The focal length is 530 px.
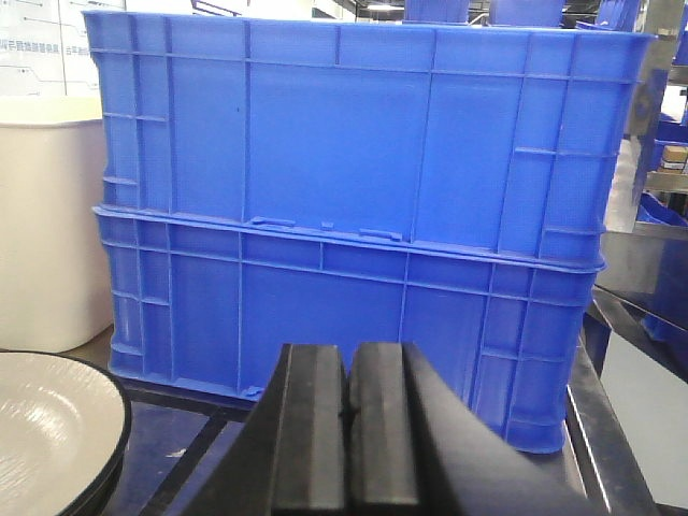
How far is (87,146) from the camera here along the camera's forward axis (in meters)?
0.51

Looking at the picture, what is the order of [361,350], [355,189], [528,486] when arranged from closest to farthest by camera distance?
[528,486]
[361,350]
[355,189]

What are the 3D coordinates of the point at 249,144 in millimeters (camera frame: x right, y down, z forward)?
(-74, -78, 431)

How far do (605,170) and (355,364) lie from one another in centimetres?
34.8

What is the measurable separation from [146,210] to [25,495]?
0.23 metres

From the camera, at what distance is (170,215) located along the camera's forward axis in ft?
1.50

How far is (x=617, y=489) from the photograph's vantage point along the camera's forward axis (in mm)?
395

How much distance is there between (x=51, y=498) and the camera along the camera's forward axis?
0.30 meters

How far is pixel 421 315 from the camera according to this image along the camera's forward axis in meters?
0.44

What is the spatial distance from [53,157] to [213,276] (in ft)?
0.60

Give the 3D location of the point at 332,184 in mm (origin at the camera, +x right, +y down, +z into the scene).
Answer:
(-7, -45, 426)

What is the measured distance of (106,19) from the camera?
40.7 cm

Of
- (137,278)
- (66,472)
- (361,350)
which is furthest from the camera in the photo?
(137,278)

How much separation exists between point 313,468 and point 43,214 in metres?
0.51

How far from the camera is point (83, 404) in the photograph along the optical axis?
37.9 cm

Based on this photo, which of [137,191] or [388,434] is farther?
[137,191]

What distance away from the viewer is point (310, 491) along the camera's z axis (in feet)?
0.23

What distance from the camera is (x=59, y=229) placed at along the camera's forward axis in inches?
20.09

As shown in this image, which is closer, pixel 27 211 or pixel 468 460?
pixel 468 460

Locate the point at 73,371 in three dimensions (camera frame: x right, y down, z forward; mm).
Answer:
(-202, 99, 404)

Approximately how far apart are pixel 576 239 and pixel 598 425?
0.18m

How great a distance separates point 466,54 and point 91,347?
18.58 inches
